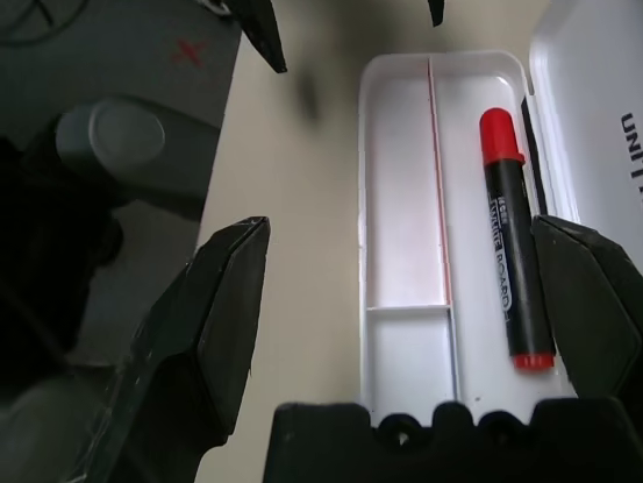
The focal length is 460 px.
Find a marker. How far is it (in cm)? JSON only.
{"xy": [520, 289], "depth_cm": 18.9}
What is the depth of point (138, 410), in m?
0.06
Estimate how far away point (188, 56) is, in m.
1.21
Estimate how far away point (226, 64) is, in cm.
119.7
